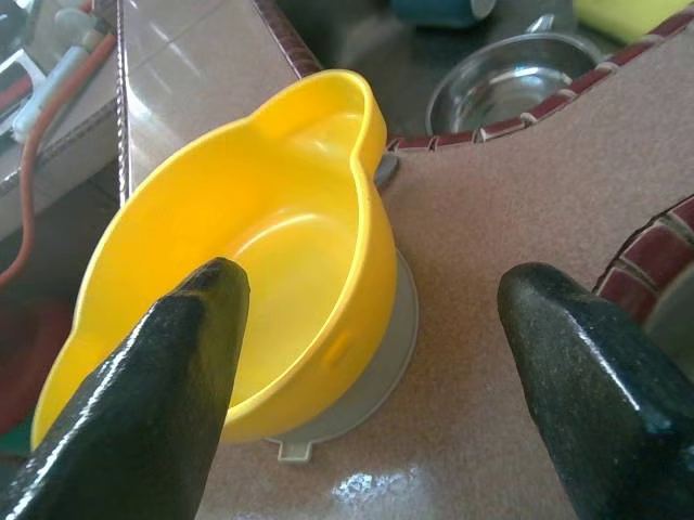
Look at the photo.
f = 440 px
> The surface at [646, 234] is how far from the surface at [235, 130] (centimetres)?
15.1 cm
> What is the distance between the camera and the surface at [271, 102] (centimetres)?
15.9 cm
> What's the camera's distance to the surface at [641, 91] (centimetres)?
17.7 cm
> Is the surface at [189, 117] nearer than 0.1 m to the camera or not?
nope
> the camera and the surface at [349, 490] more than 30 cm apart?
nope
